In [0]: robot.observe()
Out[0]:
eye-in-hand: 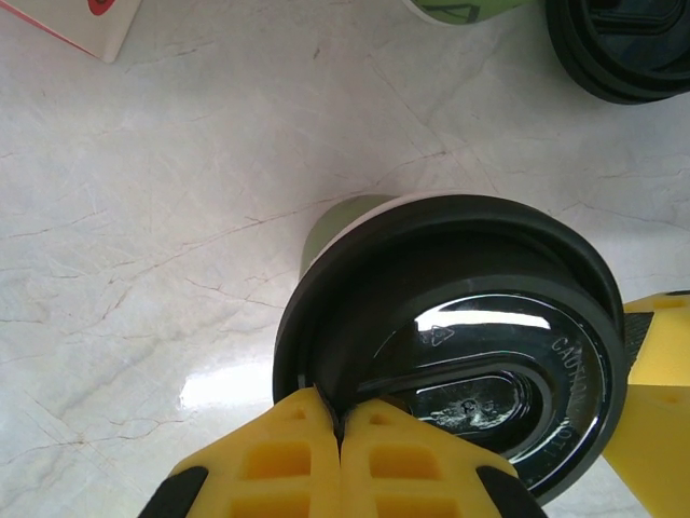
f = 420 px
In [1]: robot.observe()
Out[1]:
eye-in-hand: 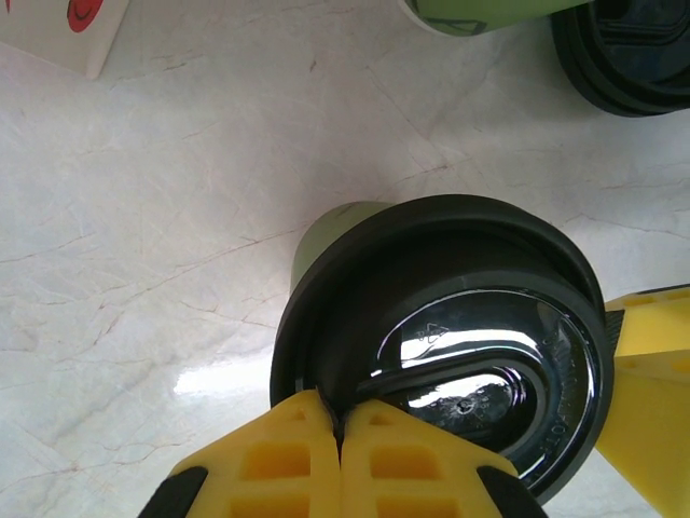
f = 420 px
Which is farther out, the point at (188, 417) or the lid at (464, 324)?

point at (188, 417)

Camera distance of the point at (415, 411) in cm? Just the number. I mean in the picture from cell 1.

9.4

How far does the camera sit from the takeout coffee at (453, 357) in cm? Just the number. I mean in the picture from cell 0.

8.8

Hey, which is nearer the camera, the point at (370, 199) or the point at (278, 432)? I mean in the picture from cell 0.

point at (278, 432)

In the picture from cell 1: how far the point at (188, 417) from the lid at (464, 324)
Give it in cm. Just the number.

17.7

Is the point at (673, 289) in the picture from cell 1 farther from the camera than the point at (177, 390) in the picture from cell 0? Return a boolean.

False

